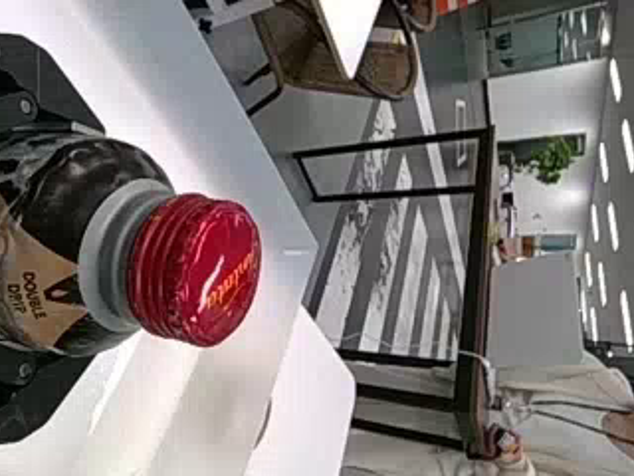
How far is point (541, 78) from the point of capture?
7464mm

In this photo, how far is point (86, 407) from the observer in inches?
11.02

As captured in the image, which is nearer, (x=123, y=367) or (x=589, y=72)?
(x=123, y=367)

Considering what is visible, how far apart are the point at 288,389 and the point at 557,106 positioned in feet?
28.543

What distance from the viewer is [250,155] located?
393 millimetres

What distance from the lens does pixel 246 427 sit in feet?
1.135

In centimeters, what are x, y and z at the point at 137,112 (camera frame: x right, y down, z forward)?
(-14.0, -9.9, 32.4)

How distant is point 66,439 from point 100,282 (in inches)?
9.18

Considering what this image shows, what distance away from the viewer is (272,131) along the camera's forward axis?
6.606ft

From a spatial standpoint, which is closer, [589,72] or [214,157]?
[214,157]

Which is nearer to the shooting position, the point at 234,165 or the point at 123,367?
the point at 123,367

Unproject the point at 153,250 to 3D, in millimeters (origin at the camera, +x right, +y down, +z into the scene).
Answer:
(-39, 3, 98)

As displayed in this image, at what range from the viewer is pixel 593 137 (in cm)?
790.1

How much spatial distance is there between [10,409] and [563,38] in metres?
8.425

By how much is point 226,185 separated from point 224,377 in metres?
0.173

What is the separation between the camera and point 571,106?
25.243ft

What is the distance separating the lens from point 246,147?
1.276 ft
